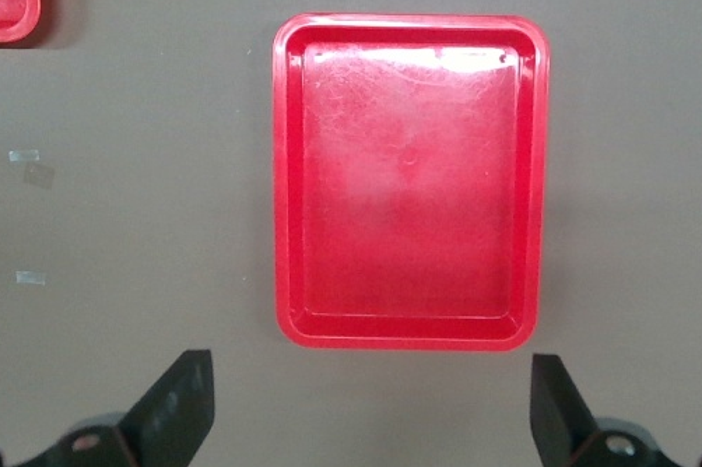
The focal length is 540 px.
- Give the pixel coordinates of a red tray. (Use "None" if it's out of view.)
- <407, 181>
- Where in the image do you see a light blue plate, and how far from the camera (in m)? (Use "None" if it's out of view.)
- None
